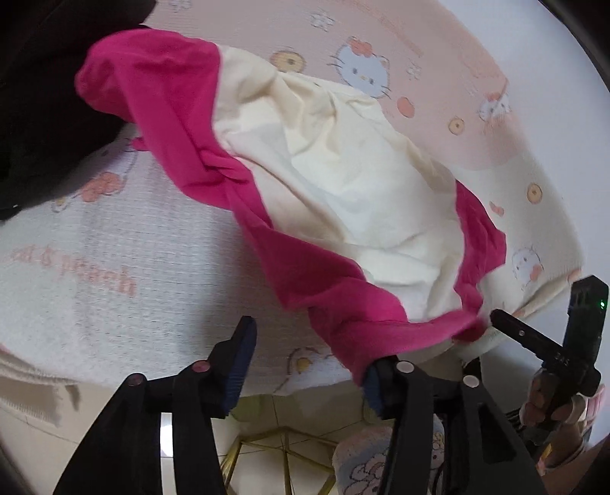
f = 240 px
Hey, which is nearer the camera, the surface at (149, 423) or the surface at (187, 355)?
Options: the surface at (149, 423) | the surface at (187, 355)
the surface at (149, 423)
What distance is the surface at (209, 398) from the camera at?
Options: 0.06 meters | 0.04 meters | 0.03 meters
0.06 meters
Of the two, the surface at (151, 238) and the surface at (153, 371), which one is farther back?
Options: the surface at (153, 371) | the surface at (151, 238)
the surface at (151, 238)
